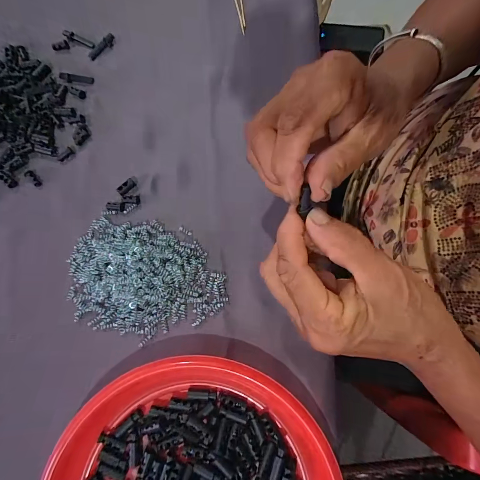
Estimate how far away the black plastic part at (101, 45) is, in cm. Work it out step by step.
Endpoints: (90, 60), (114, 36)
Physical size ≈ 3.6 cm
Size in pixels = √((114 - 90)² + (60 - 36)²) = 34 px
Focal length ≈ 280 px
Distance = focal length × physical size / size in pixels = 280 × 3.6 / 34 = 29.6 cm
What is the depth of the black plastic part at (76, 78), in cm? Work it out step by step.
Endpoints: (58, 76), (94, 82)
Physical size ≈ 3.8 cm
Size in pixels = √((94 - 58)² + (82 - 76)²) = 36 px
Distance = focal length × physical size / size in pixels = 280 × 3.8 / 36 = 29.6 cm
